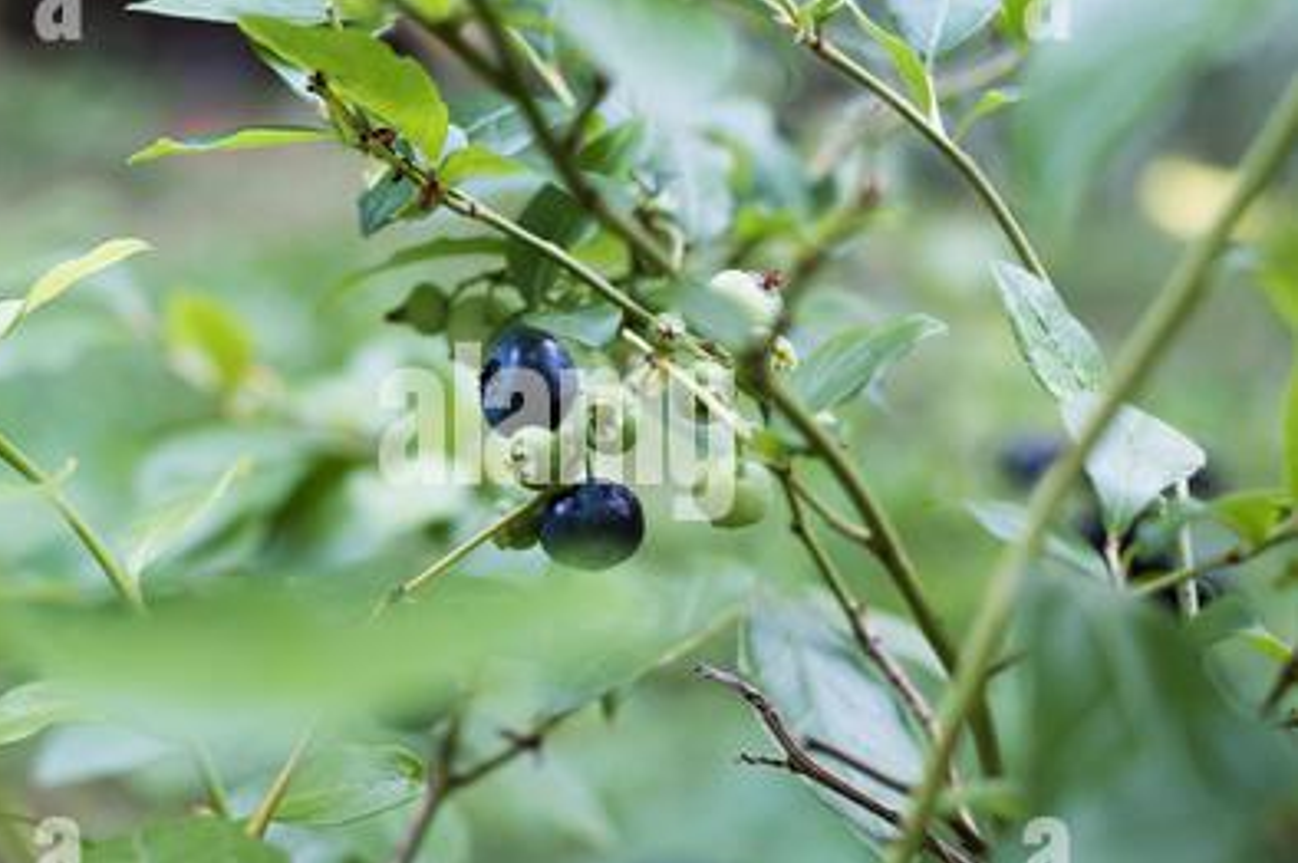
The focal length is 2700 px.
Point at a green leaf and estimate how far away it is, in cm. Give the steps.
Pixel: (831, 699)
Endpoints: (762, 597), (901, 802)
Size in the image = √((901 − 762)² + (802 − 597)²) = 248 px
True size ≈ 3.2 cm
Depth = focal length × true size / size in the image = 2700 × 3.2 / 248 = 34.8 cm
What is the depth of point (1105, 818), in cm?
25.3
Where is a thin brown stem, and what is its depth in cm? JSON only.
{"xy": [861, 798], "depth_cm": 31.3}
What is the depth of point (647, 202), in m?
0.366
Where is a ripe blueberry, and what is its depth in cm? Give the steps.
Pixel: (528, 380)
Endpoints: (518, 429), (535, 331)
Size in the image = √((535 − 518)² + (429 − 331)²) = 99 px
True size ≈ 1.2 cm
Depth = focal length × true size / size in the image = 2700 × 1.2 / 99 = 32.7 cm
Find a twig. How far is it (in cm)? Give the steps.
Pixel: (884, 551)
Endpoints: (769, 377), (999, 769)
Size in the image = √((999 − 769)² + (769 − 377)²) = 454 px
True size ≈ 5.3 cm
Depth = focal length × true size / size in the image = 2700 × 5.3 / 454 = 31.5 cm
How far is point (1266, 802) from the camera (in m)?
0.254
